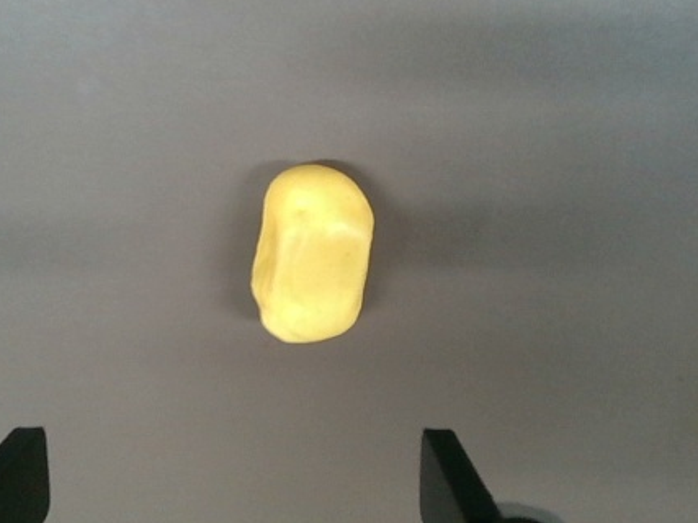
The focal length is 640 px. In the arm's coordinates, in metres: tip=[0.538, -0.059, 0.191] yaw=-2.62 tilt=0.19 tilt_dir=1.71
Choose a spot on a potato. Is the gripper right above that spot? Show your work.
Potato: at (314, 254)
Going straight down, the gripper lands at: (273, 282)
Gap right in the picture ~ 0.020 m
Gap up in the picture ~ 0.015 m
Picture right, in the arm's axes = (cos(yaw), sin(yaw)) = (cos(-2.62), sin(-2.62)) = (-0.867, -0.498)
Picture up, in the arm's axes = (-sin(yaw), cos(yaw)) = (0.498, -0.867)
Move = gap right * picture right + gap up * picture up = 0.020 * (-0.867, -0.498) + 0.015 * (0.498, -0.867) = (-0.010, -0.023) m
Target = tip + move = (0.538, -0.059) + (-0.010, -0.023) = (0.528, -0.082) m
Distance to move = sqrt((-0.010)**2 + (-0.023)**2) = 0.025 m
Lined up (within 0.02 m)? 0.025 >= 0.02, so no
